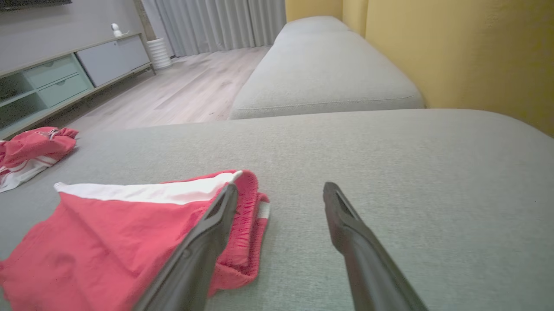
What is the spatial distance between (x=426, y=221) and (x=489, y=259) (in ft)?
0.182

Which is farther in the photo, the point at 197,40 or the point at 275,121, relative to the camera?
the point at 197,40

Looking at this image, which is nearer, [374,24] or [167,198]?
[167,198]

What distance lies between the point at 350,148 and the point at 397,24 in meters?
0.788

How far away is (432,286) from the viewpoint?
0.168 meters

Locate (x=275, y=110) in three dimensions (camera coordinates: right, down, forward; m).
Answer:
(-0.004, -0.174, 0.593)

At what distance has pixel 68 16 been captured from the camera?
1.973 meters

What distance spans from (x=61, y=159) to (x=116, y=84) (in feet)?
9.468

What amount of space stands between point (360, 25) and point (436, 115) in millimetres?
1352

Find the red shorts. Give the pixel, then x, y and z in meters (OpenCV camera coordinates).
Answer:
(121, 233), at (-0.162, 0.064, 0.220)

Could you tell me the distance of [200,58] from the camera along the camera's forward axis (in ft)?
10.628

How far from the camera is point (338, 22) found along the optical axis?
1.696 meters

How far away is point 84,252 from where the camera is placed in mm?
212

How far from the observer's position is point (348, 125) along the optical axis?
37.3 cm

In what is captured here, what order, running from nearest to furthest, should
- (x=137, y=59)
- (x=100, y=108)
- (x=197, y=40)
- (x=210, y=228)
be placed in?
(x=210, y=228)
(x=100, y=108)
(x=137, y=59)
(x=197, y=40)

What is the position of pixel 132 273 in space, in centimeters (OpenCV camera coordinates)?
(-13.2, 9.1, 19.0)

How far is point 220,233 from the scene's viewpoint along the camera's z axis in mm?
84

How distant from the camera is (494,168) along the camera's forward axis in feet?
0.832
